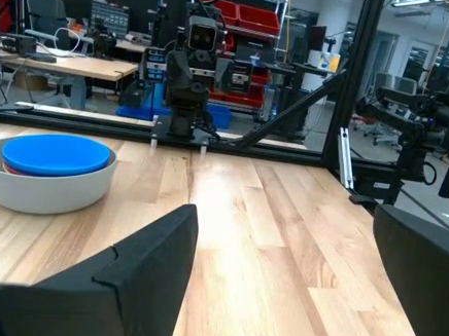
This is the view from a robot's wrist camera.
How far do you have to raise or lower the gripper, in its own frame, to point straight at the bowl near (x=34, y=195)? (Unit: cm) down 11.0
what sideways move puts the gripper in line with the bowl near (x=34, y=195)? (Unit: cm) left 27.2
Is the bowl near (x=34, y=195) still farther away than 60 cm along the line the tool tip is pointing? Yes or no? no
